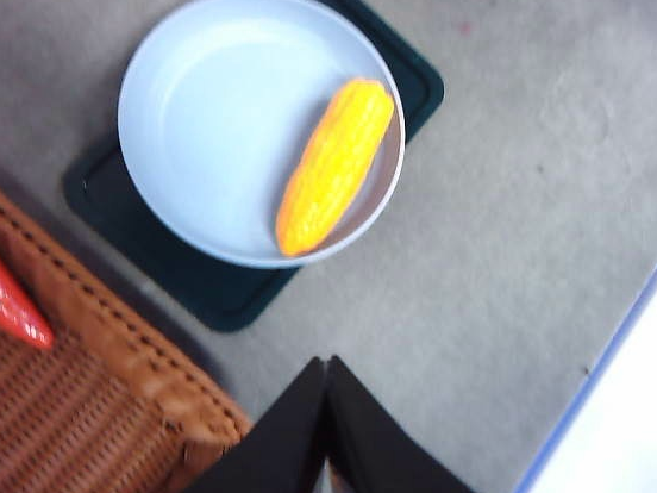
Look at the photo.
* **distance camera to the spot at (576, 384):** 429 millimeters.
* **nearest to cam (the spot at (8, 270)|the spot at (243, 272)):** The spot at (8, 270).
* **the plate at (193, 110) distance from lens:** 407 millimeters.
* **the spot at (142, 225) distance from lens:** 385 millimeters.
